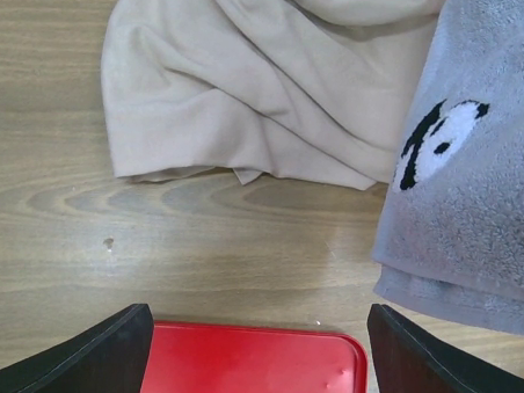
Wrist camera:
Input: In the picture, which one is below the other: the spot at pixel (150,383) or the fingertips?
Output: The spot at pixel (150,383) appears below the fingertips in the picture.
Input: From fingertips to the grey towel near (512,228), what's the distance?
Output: approx 8.0 cm
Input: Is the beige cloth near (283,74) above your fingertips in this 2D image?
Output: Yes.
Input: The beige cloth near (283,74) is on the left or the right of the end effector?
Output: Should be right.
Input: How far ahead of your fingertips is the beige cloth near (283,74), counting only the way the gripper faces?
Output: Around 20.6 cm forward.
